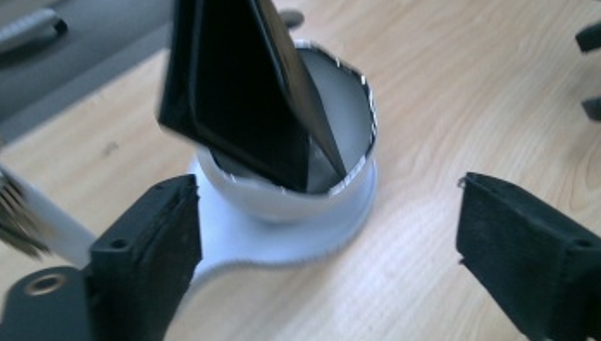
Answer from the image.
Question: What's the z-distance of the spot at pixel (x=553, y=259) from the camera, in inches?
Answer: 2.7

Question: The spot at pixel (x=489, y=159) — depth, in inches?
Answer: 12.4

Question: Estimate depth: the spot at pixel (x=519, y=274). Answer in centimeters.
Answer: 7.8

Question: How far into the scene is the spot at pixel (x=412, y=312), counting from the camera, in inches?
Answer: 10.9

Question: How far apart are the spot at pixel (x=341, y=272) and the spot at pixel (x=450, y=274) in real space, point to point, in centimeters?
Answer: 8.5

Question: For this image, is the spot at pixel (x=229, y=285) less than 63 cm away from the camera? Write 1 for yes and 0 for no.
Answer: 1

